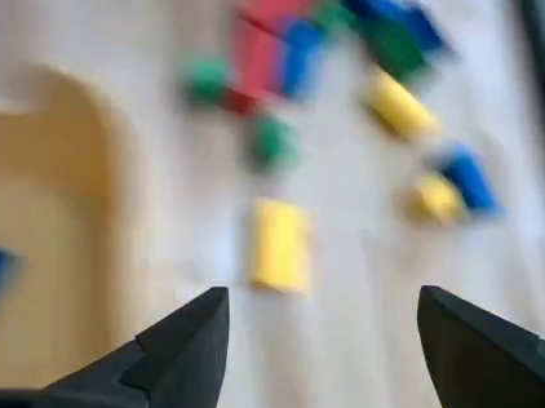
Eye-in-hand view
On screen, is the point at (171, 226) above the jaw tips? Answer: Yes.
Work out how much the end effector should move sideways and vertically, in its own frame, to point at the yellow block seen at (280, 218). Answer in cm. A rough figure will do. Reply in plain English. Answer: You'd move 1cm to the left and 4cm down.
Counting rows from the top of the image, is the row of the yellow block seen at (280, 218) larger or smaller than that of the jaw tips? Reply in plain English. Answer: The row number is smaller for the yellow block seen at (280, 218).
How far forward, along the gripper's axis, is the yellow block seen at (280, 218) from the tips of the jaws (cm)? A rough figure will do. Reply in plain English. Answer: Something like 19cm.
